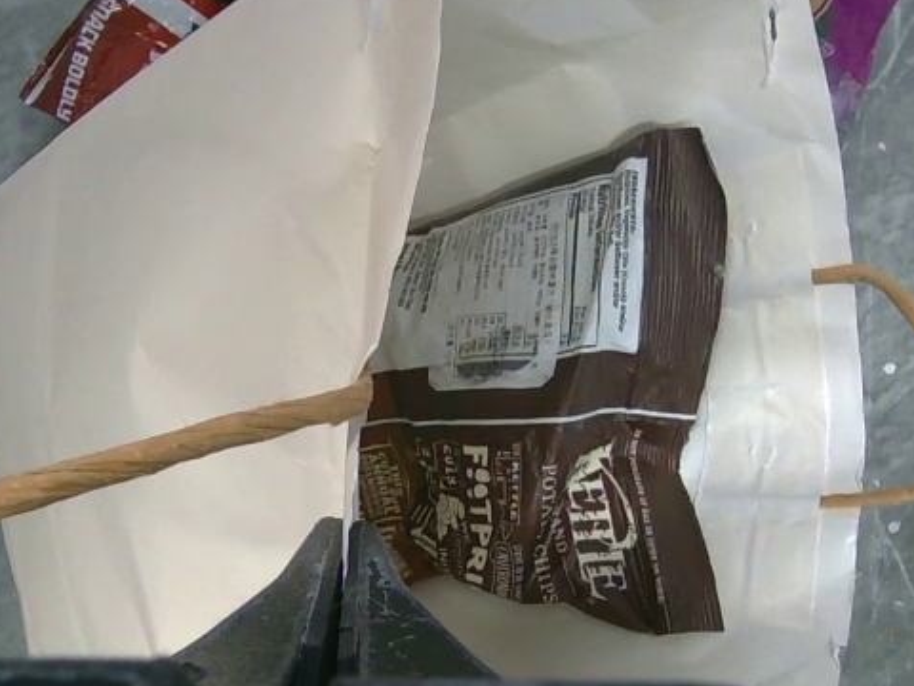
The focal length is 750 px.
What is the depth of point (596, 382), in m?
0.21
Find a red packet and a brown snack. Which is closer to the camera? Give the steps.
Red packet: pixel (130, 25), depth ≈ 36.7 cm
Brown snack: pixel (541, 492), depth ≈ 22.0 cm
Compare the depths: 22.0 < 36.7
Closer: brown snack
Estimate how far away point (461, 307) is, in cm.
23.7
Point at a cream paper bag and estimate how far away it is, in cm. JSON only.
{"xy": [174, 281], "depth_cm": 20.3}
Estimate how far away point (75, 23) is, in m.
0.37
